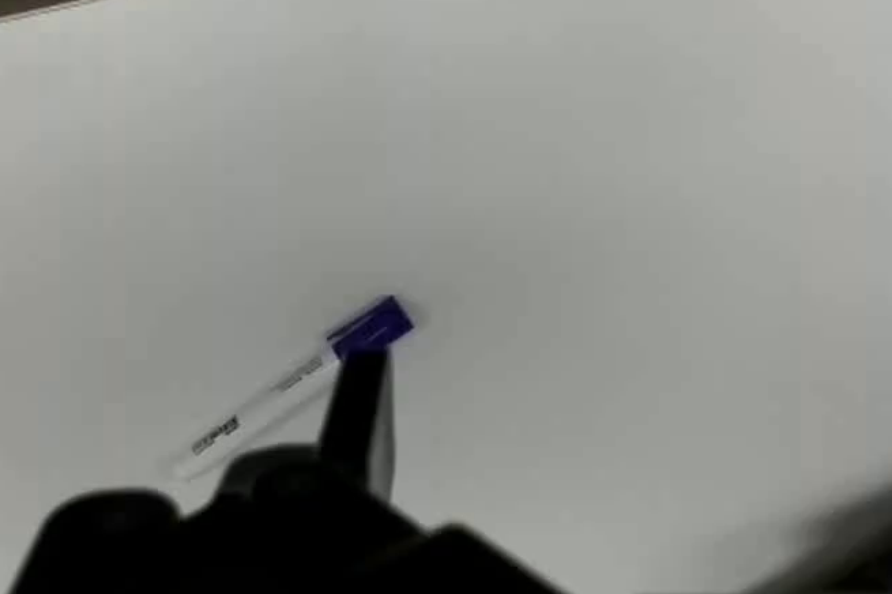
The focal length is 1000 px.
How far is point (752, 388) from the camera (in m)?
0.534
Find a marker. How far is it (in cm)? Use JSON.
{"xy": [380, 324], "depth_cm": 47.6}
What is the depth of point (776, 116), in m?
0.498
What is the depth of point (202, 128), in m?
0.444
